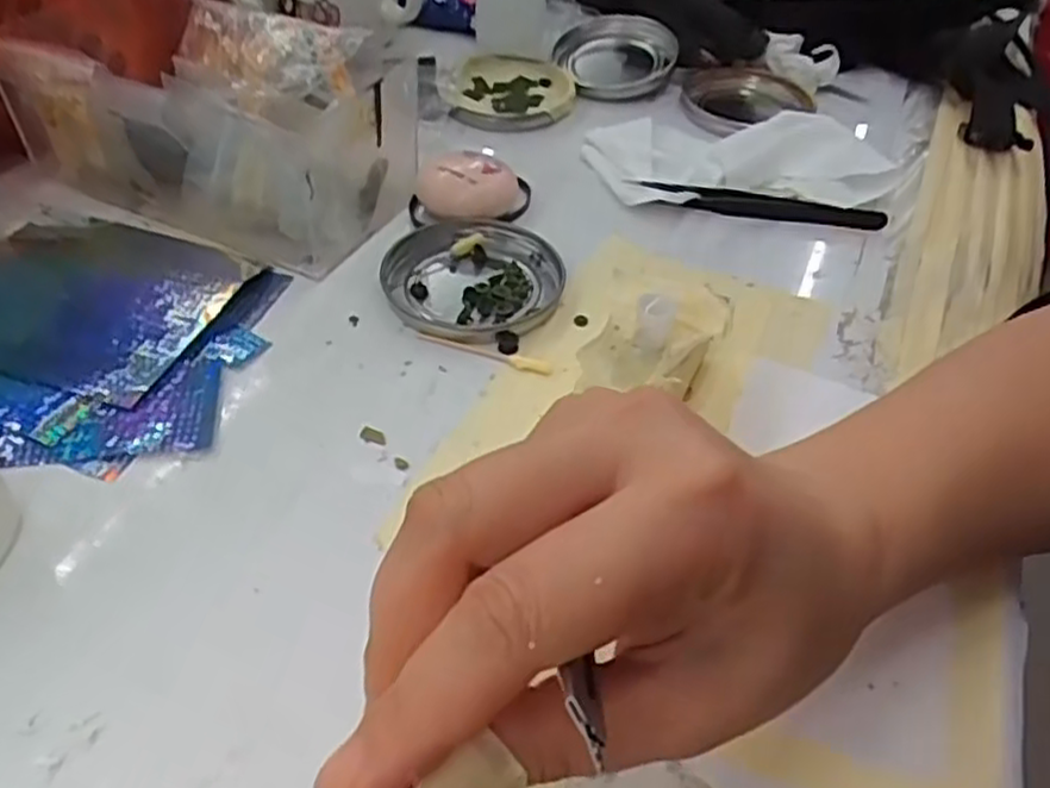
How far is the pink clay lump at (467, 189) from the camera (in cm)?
41.2
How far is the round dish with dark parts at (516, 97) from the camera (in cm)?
50.4
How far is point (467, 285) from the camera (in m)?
0.370
